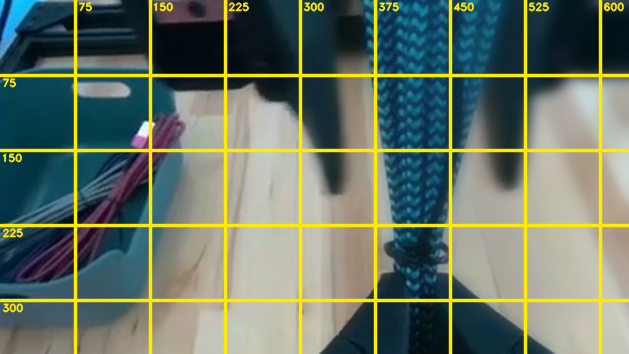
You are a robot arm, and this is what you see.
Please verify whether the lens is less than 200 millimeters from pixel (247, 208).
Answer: no
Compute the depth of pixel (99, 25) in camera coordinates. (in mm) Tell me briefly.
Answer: It's roughly 612 millimeters from the lens.
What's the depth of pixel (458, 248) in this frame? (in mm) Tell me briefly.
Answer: Roughly 368 millimeters from the viewpoint.
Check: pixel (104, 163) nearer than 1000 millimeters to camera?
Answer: yes
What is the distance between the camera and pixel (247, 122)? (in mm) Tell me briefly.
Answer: Pixel (247, 122) sits about 488 millimeters away.
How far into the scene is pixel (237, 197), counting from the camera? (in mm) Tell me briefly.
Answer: Depth: 423 millimeters.
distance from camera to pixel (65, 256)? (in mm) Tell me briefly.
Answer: Close to 368 millimeters.
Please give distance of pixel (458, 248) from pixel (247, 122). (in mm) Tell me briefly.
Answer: About 240 millimeters apart.
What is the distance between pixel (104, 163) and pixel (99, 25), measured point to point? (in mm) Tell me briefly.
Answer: I get 251 millimeters.
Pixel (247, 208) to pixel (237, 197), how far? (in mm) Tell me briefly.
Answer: approx 16 millimeters
